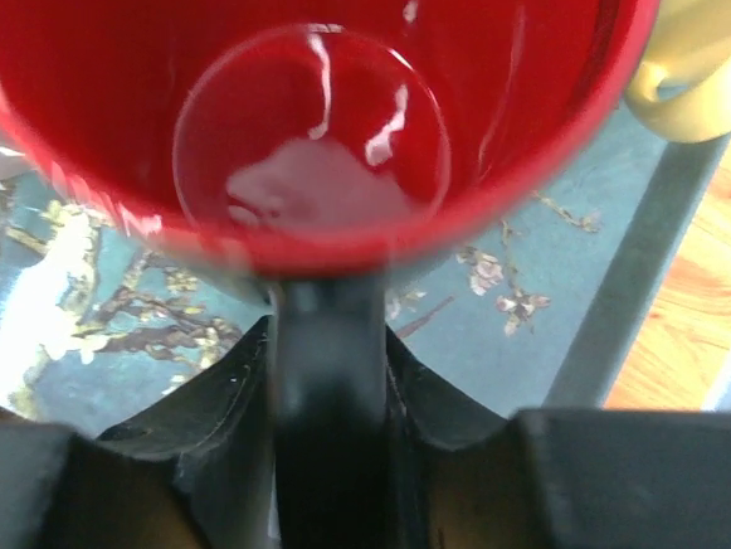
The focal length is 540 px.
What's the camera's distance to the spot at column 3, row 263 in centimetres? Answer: 18.2 cm
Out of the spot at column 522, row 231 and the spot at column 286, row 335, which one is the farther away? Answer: The spot at column 522, row 231
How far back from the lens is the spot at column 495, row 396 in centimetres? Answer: 20.4 cm
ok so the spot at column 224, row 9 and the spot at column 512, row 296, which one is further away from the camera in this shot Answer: The spot at column 512, row 296
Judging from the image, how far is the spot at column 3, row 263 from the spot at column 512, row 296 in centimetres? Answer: 18.5 cm
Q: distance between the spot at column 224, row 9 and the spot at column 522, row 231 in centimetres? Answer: 12.7 cm
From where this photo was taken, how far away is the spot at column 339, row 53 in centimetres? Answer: 15.5 cm
